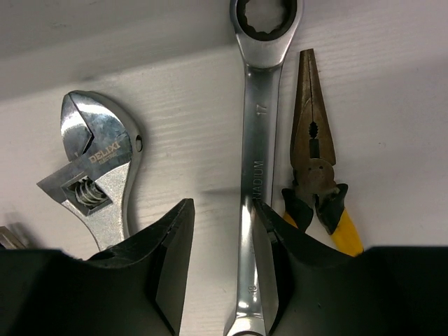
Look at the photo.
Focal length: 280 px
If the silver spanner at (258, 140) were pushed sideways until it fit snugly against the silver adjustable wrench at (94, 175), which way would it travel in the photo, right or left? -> left
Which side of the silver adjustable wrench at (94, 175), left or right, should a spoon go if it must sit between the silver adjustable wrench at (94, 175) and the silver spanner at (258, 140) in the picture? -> right
